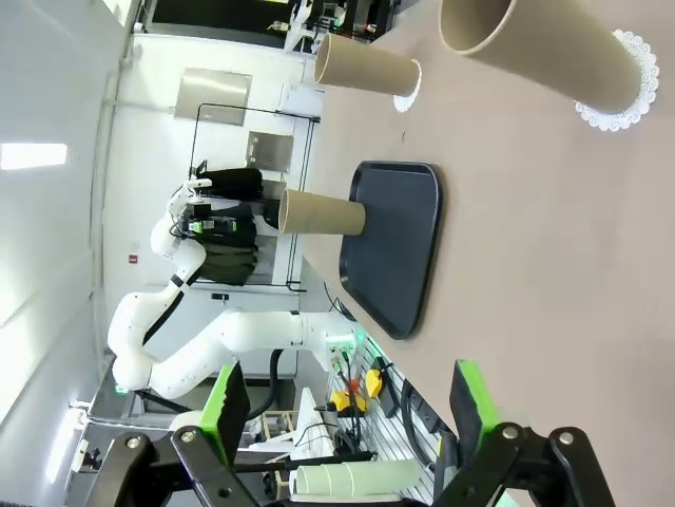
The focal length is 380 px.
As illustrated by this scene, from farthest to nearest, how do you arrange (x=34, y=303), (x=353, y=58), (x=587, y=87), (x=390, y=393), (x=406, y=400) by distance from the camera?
(x=34, y=303), (x=390, y=393), (x=406, y=400), (x=353, y=58), (x=587, y=87)

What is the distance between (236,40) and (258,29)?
30.1 cm

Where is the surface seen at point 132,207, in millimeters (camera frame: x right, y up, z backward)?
(-2375, 681, -3915)

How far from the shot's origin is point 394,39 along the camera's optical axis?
25.73 inches

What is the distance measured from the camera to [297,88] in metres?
3.978

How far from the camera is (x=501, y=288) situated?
0.379 meters

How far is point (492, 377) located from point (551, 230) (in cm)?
16.7

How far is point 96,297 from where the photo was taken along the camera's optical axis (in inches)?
155.57

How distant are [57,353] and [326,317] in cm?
318.5

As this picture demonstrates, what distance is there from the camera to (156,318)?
103.6 cm

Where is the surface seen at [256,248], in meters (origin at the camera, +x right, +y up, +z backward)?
(-0.931, 0.205, -4.259)

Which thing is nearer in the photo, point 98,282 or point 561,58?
point 561,58

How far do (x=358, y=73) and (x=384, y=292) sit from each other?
1.181 ft

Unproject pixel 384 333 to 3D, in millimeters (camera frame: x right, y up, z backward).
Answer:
(76, -111, -629)

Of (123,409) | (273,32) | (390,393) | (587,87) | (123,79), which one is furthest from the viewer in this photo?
(123,409)

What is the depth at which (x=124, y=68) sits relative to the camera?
11.194 feet

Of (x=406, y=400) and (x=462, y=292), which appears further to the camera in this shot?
(x=406, y=400)

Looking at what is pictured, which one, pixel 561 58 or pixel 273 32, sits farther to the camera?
pixel 273 32

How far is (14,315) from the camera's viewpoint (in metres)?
1.943

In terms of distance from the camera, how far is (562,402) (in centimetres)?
28.2

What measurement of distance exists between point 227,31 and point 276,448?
4.302 meters

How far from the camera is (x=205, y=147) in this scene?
396.0cm

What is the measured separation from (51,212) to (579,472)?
346.0cm
